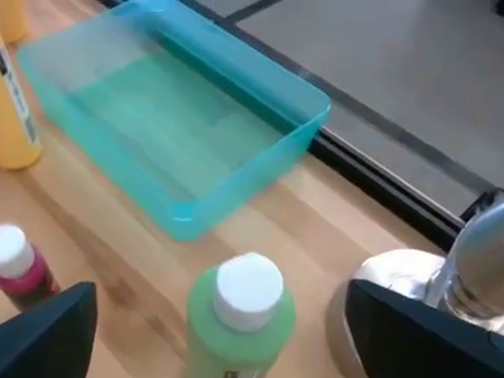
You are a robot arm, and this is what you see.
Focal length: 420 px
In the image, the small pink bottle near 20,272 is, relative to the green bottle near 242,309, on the left.
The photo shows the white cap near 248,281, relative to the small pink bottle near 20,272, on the right.
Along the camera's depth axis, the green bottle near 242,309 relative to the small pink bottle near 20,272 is closer.
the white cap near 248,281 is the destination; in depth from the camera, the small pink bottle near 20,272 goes closer
